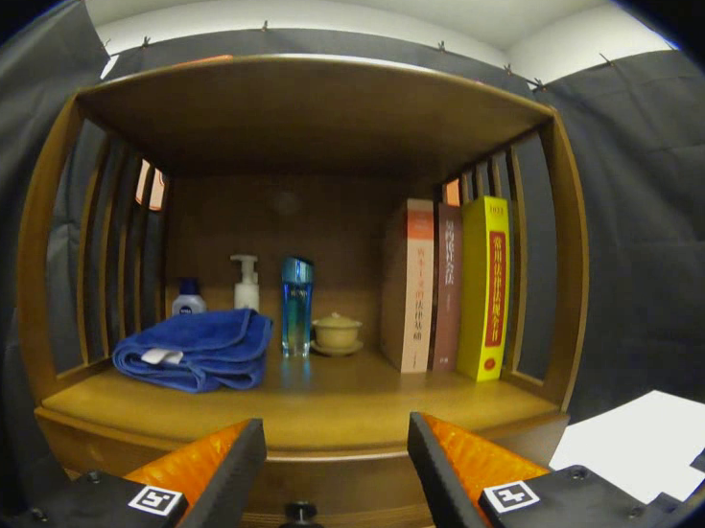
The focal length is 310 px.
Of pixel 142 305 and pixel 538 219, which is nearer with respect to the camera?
pixel 142 305

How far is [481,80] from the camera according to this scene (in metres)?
1.11

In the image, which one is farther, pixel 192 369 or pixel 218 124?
pixel 218 124

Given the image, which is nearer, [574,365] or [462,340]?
[574,365]

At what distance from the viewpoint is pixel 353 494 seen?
193 millimetres

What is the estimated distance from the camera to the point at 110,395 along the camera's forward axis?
0.23 meters

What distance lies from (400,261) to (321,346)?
206 millimetres

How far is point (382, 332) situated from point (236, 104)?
0.48 metres

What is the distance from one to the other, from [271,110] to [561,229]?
1.216 feet

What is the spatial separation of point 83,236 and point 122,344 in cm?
16.2

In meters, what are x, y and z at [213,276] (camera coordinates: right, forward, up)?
(-0.258, 0.544, -0.022)

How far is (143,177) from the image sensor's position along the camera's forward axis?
0.42 metres

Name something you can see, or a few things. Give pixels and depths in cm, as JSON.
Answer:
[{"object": "white pump bottle", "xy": [246, 283], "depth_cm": 52.3}, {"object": "small capped bottle", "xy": [188, 298], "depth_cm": 49.2}, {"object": "countertop", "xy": [306, 409], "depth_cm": 27.8}, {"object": "folded blue towel", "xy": [196, 350], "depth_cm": 31.5}, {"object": "blue bottle", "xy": [296, 306], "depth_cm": 51.6}, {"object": "lidded cup", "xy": [337, 333], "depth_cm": 49.3}]

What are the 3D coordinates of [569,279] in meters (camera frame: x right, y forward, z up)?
(0.231, 0.275, -0.011)

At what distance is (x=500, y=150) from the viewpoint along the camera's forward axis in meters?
0.41

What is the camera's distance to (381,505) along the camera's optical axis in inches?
7.66

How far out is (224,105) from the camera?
0.31 meters

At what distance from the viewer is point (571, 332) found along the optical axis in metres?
0.26
